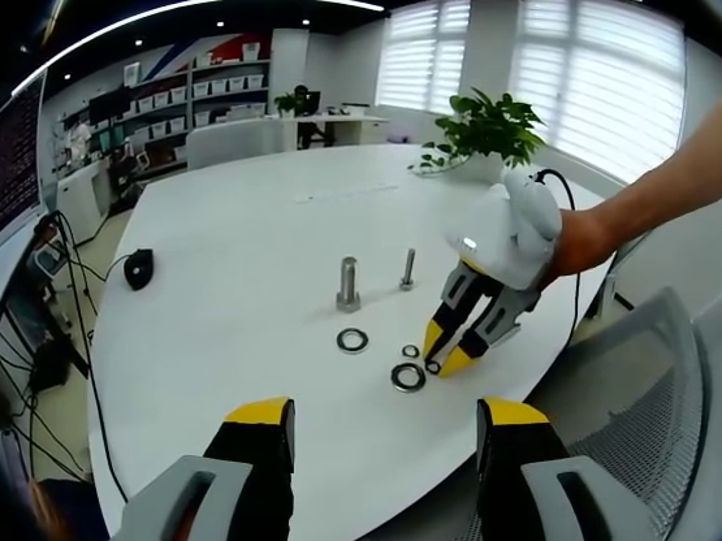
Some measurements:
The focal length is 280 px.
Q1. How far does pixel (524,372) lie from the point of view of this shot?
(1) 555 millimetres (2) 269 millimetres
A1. 2

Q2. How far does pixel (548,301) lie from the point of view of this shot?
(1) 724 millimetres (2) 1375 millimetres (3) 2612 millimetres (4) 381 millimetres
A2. 4

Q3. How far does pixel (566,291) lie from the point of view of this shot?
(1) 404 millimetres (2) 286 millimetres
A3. 1

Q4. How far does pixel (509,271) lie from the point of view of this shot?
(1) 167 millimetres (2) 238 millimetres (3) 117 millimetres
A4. 1

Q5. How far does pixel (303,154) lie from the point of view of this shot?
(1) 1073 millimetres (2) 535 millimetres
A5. 1

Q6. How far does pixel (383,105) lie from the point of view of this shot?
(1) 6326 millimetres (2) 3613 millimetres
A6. 2

